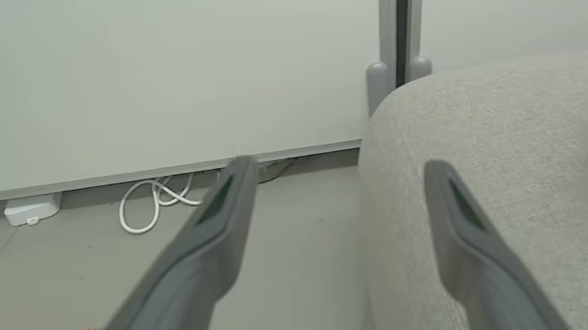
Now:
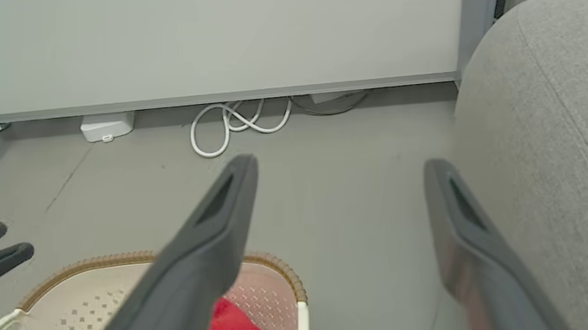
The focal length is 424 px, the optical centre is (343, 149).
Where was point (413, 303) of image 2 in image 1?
out of view
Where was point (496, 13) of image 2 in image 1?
[397, 87]
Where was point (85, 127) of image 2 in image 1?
[9, 211]
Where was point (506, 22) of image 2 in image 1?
[385, 104]
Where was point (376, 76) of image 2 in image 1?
[298, 146]
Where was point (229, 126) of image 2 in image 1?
[159, 201]
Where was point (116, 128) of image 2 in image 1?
[42, 210]
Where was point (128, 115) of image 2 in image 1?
[55, 197]
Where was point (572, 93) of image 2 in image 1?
[423, 165]
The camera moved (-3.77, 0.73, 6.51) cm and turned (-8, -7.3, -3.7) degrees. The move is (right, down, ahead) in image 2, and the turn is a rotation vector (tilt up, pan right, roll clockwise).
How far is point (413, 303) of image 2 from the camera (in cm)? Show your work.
Match in image 1: out of view, so can't triangulate
Depth by eye ~ 52.7 cm
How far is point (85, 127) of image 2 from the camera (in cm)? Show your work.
Match in image 1: (9, 211)
Lens distortion: too large to triangulate
Depth by eye ~ 82.5 cm
